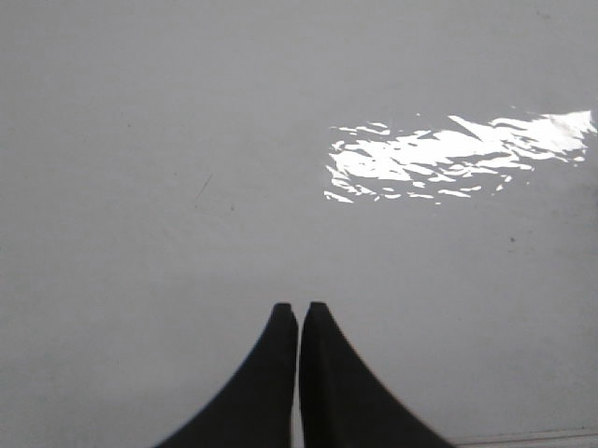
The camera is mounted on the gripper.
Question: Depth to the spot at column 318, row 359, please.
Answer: Close to 8.6cm.

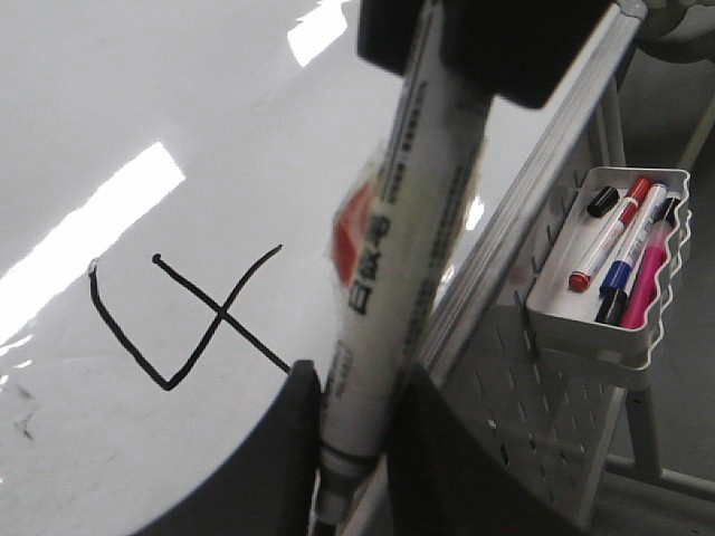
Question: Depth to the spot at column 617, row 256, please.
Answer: Close to 46.4cm.

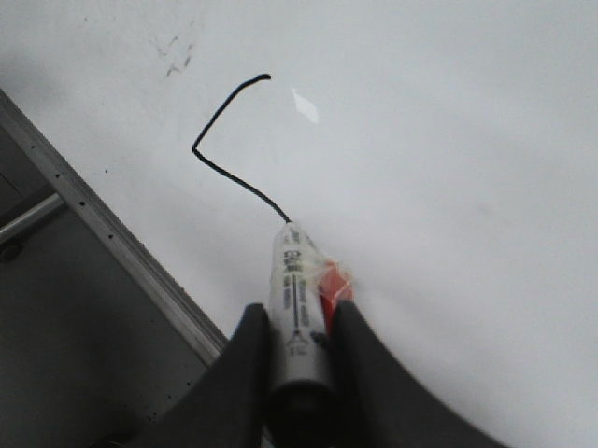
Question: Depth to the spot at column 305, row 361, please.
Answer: Close to 9.7cm.

